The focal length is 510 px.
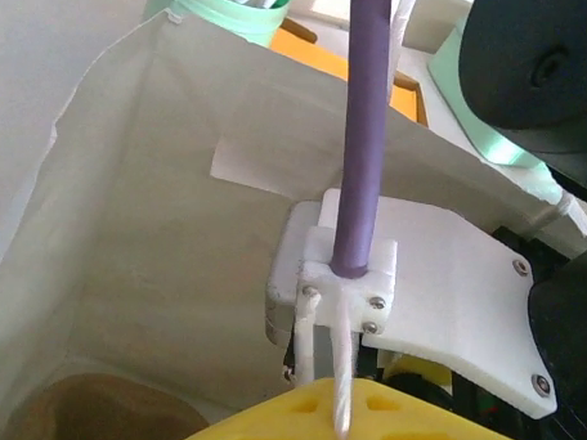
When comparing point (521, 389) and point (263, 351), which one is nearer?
point (521, 389)

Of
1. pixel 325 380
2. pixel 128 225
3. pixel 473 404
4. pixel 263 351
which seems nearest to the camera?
pixel 325 380

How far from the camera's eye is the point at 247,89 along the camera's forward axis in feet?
0.512

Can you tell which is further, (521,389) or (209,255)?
(209,255)

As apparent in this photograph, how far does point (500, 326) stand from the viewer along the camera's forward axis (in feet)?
0.425

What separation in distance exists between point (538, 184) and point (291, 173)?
0.673 metres

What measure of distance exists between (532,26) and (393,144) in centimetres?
8.4

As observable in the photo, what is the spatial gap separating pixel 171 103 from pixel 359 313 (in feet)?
0.308

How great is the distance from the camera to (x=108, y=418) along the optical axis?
0.955 feet

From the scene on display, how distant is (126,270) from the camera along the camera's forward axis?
23.5 cm

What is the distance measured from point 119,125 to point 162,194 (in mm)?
40

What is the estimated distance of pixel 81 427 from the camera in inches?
11.28

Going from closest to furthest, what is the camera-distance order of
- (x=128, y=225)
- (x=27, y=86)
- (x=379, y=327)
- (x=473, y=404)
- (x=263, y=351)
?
1. (x=379, y=327)
2. (x=473, y=404)
3. (x=128, y=225)
4. (x=263, y=351)
5. (x=27, y=86)

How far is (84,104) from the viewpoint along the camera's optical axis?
0.137 m

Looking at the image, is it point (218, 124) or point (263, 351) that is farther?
point (263, 351)

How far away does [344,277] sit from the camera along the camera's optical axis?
0.347ft

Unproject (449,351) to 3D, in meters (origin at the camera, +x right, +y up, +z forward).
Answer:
(0.037, -0.031, 0.117)

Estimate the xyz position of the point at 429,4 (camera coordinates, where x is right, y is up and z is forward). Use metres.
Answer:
(0.222, 0.352, 0.808)

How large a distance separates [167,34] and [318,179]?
0.068m

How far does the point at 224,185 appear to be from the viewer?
0.617 feet

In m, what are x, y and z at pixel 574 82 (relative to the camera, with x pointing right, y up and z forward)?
(0.039, 0.019, 0.067)

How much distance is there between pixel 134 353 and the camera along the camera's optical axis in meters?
0.292

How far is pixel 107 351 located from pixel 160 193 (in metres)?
0.143
